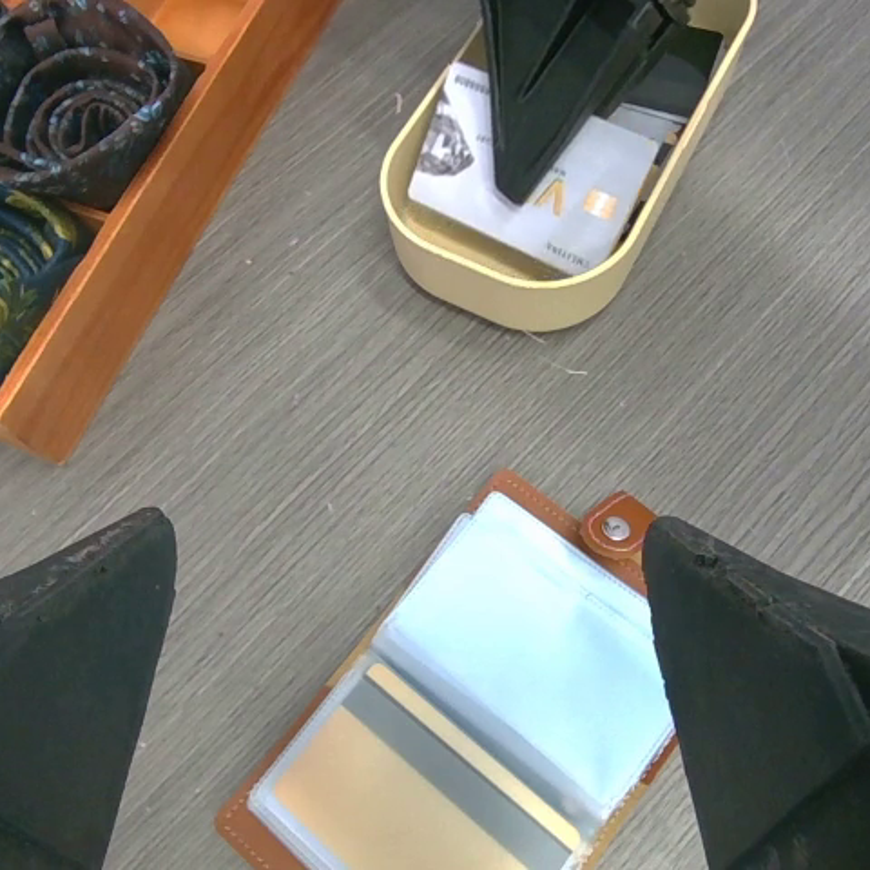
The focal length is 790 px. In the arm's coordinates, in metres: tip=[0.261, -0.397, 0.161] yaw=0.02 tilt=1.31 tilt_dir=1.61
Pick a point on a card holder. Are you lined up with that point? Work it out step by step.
Card holder: at (504, 707)
Going straight down, the gripper lands at: (443, 652)
Offset right in the picture ≈ 0.020 m
Offset up in the picture ≈ -0.018 m
Picture right, in the arm's axes = (cos(yaw), sin(yaw)) = (cos(0.02), sin(0.02)) = (1.000, 0.020)
Picture up, in the arm's axes = (-sin(yaw), cos(yaw)) = (-0.020, 1.000)
Move = offset right * picture right + offset up * picture up = 0.020 * (1.000, 0.020) + (-0.018) * (-0.020, 1.000) = (0.020, -0.018) m
Target = tip + move = (0.261, -0.397) + (0.020, -0.018) = (0.281, -0.415) m
Length of the move = sqrt(0.020^2 + (-0.018)^2) = 0.027 m
Lined up (within 0.02 m)? 0.027 >= 0.02, so no
